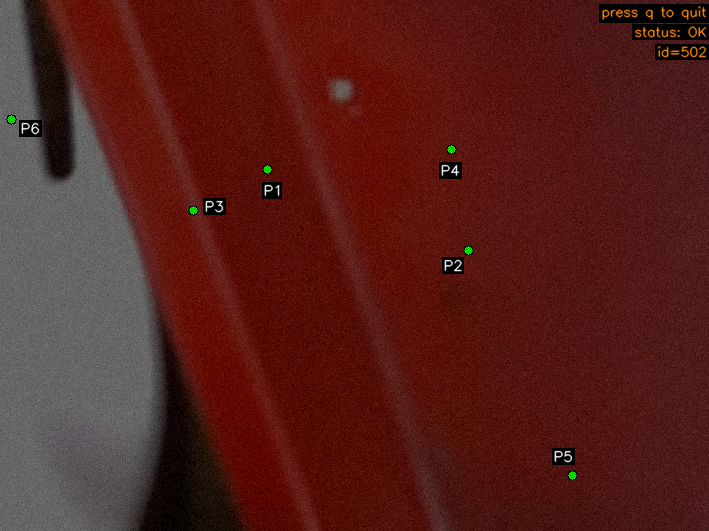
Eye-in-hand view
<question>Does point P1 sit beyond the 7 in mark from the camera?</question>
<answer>no</answer>
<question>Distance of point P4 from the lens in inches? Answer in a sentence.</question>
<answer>Its depth is about 3.7 in.</answer>
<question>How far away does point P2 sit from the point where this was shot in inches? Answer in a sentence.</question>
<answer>Its depth is about 3.7 in.</answer>
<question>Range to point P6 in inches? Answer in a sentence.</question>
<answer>Point P6 sits about 3.2 in away.</answer>
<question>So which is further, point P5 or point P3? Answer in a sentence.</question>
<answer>Point P5 is deeper.</answer>
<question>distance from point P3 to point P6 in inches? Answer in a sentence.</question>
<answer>My estimate is 0.7 in.</answer>
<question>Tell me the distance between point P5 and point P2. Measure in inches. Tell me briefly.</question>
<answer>Best guess: 0.9 in.</answer>
